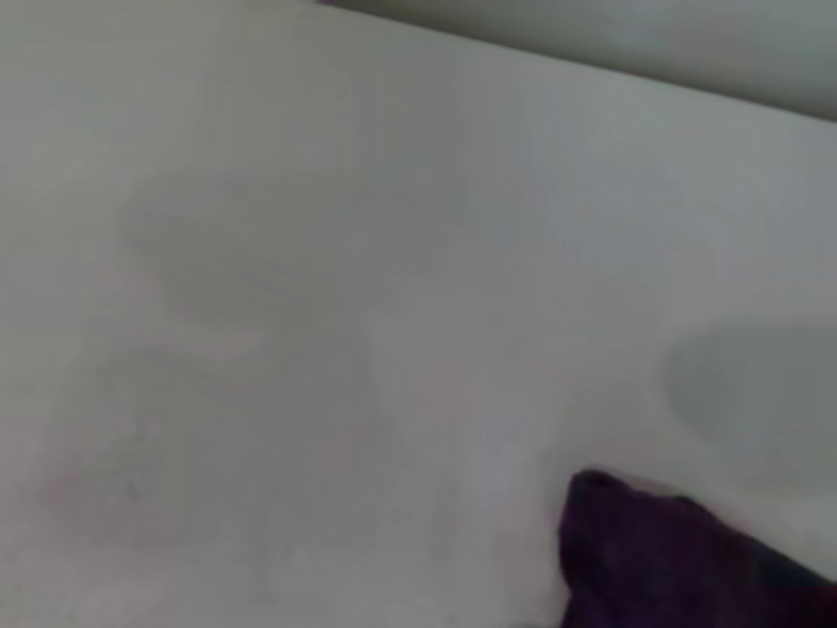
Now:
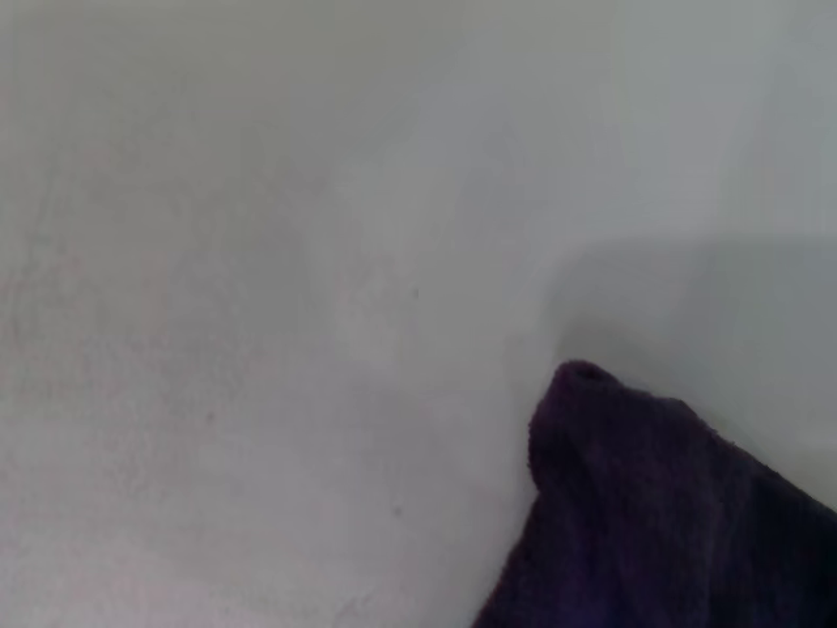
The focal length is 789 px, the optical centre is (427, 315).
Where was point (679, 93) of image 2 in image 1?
[678, 211]
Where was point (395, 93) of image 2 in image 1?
[425, 250]
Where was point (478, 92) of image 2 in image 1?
[495, 238]
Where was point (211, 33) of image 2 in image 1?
[270, 224]
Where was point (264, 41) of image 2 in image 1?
[314, 224]
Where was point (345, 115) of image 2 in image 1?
[385, 274]
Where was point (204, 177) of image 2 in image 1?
[274, 343]
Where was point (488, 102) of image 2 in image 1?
[506, 245]
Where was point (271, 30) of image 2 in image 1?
[318, 215]
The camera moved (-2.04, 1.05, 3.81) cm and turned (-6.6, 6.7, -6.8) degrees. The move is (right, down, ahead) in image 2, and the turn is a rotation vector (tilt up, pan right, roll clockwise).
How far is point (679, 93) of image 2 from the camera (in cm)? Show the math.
Same point in image 1: (678, 211)
Lens distortion: small
Corrected for the turn = (678, 211) rotated by (6.6, -6.7, 6.8) degrees = (599, 147)
Shift in x = 599 − 679 = -80 px
Pixels from centre = 599 − 427 = 172 px
Depth = (focal length × move right − pixels from centre × move ahead) / shift = (789 × (-2.04) − 172 × 3.81) / (-80) = (-1609.56 − 655.32) / (-80) = -2264.88 / (-80) = 28.3 cm
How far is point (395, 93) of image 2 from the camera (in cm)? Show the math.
Same point in image 1: (425, 250)
Lens distortion: small
Corrected for the turn = (425, 250) rotated by (6.6, -6.7, 6.8) degrees = (345, 151)
Shift in y = 151 − 93 = 58 px
Pixels from centre = 151 − 315 = -164 px
Depth = (focal length × move down − pixels from centre × move ahead) / shift = (789 × 1.05 − (-164) × 3.81) / 58 = (828.45 − (-624.84)) / 58 = 1453.29 / 58 = 25.1 cm
